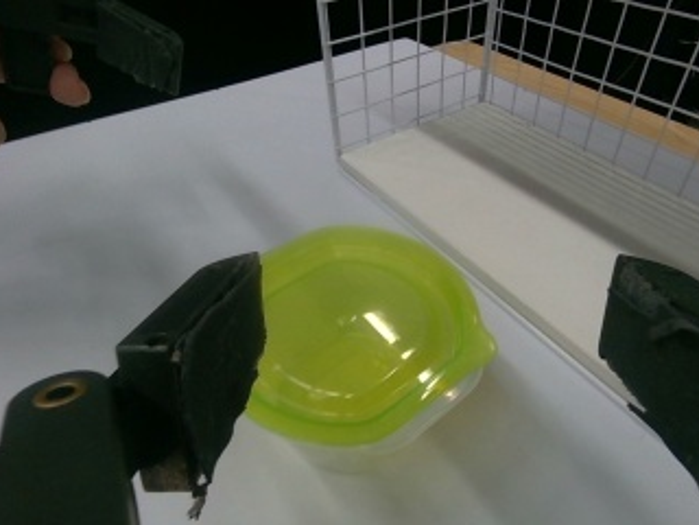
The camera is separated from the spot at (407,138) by 37.9 cm.
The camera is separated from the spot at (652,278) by 7.8 cm.
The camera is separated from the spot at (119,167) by 40.4 cm.
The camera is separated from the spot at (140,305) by 28.8 cm.
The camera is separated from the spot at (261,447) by 21.7 cm.
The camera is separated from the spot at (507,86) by 44.4 cm.
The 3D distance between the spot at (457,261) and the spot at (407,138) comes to 13.8 cm.
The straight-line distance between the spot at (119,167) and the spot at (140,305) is 16.9 cm.
